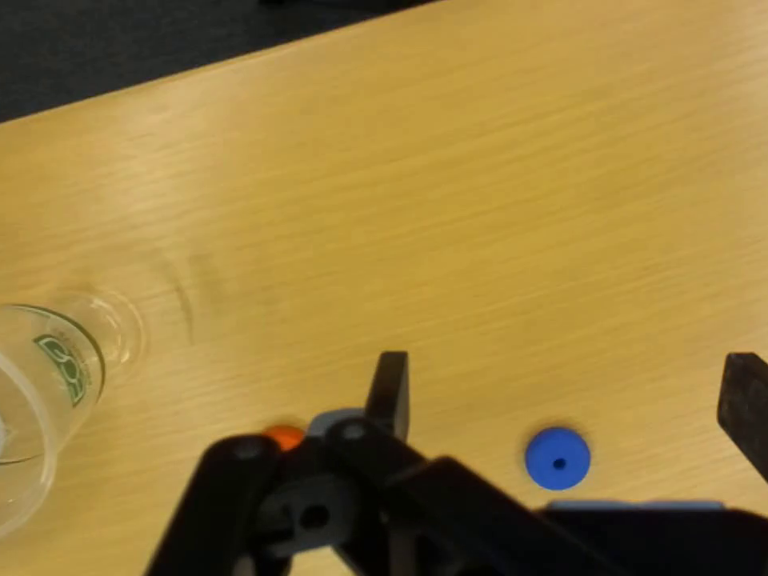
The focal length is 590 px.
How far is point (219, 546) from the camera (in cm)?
8.5
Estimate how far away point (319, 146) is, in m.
0.298
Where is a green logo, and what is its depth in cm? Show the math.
Position in the image: (57, 350)
Opposite edges: (47, 334), (83, 394)
Size in pixels = √((83 - 47)² + (394 - 334)²) = 70 px
True size ≈ 2.9 cm
Distance from the camera = focal length × true size / size in pixels = 590 × 2.9 / 70 = 24.4 cm
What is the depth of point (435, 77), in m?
0.292
